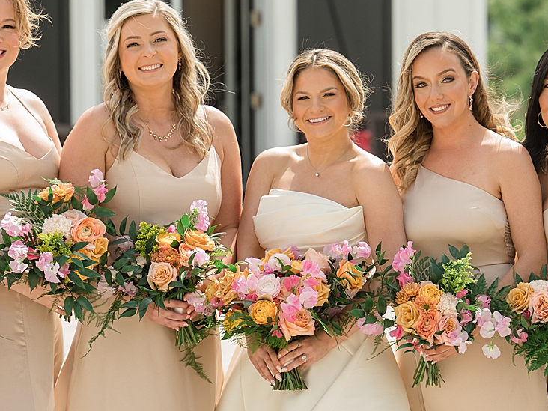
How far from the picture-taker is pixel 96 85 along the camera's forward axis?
12.8 metres

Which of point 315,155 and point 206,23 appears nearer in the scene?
point 315,155

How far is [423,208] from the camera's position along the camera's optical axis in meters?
4.78

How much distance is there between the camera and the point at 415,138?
5019 millimetres

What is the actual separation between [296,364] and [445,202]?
0.83m

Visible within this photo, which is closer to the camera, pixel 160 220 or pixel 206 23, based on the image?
pixel 160 220

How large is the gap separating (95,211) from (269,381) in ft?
3.01

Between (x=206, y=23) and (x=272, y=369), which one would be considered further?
(x=206, y=23)

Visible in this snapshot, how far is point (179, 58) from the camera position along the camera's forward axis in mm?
4879

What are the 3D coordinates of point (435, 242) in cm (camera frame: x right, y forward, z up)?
(61, 474, -14)

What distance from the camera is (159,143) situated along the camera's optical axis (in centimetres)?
481

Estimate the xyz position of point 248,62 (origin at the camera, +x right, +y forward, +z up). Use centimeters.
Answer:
(-28, 1417, 161)

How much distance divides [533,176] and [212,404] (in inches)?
60.3

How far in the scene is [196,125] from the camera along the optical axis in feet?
15.9

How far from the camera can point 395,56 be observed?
14198mm

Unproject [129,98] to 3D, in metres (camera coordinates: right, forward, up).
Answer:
(-0.56, 4.86, 0.41)

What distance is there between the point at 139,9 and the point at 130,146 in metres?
0.52

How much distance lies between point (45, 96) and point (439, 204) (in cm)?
826

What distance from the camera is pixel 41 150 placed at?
15.6 ft

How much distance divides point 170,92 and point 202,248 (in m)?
0.74

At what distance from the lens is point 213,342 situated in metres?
4.97
